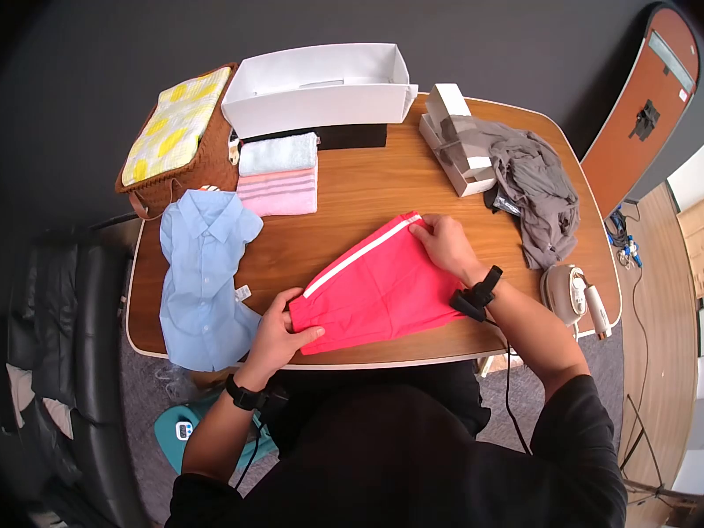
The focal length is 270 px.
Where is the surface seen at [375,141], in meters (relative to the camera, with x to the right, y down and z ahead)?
(0.052, -0.287, 0.586)

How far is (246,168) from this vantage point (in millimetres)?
551

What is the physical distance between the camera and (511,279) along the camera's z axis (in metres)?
0.48

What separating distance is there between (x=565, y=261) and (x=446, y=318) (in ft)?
1.11

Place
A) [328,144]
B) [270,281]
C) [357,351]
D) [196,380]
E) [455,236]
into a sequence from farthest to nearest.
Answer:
[196,380]
[328,144]
[270,281]
[357,351]
[455,236]

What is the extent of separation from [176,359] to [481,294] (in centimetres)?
58.9

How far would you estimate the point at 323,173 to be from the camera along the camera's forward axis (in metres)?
0.59

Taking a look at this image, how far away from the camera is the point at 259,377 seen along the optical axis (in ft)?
1.20

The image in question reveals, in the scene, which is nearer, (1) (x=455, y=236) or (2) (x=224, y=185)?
(1) (x=455, y=236)

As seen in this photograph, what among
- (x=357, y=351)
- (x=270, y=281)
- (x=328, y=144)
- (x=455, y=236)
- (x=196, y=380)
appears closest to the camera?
(x=455, y=236)

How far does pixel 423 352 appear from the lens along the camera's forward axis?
0.47 metres

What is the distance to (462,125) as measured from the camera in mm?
490

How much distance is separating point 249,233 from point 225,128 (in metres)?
0.24

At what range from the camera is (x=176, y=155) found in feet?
1.33

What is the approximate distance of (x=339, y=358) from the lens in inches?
17.96

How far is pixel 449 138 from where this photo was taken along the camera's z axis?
1.707ft

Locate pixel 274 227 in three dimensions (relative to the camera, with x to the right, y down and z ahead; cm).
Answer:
(-16.4, -7.8, 55.3)

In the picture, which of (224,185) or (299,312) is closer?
(299,312)

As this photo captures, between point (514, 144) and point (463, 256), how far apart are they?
342mm

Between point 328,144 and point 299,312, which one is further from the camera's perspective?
point 328,144

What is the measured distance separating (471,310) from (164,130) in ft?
2.37

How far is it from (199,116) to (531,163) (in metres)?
0.73

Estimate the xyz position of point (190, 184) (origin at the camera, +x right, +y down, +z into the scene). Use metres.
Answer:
(-0.322, -0.160, 0.451)
